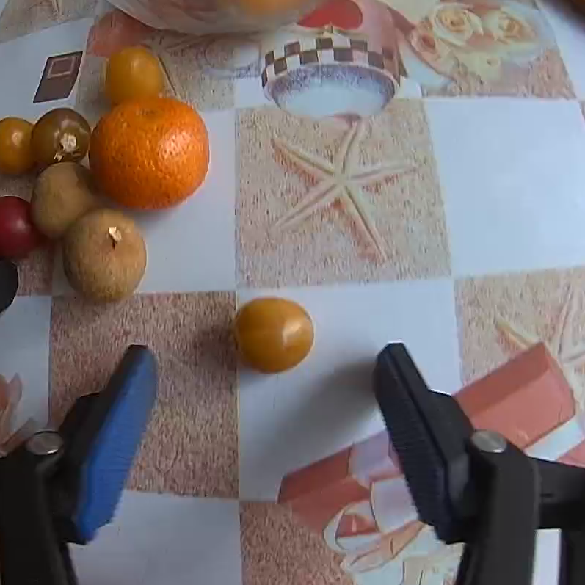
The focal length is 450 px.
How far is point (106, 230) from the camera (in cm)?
12.2
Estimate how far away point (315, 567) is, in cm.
10.9
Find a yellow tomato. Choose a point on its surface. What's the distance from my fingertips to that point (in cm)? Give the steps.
Where the fingertips would meet: pixel (267, 365), depth ≈ 12.9 cm
Yellow tomato: pixel (271, 335), depth ≈ 11.4 cm
Forward = object depth − fingertip depth = 11.4 − 12.9 = -1.5 cm
Right of the fingertips ≈ 0.1 cm
Down from the fingertips ≈ -1.2 cm
Total distance = √(forward² + right² + down²) = √((-1.5)² + 0.1² + (-1.2)²) = 1.9 cm
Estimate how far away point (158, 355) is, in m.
0.134
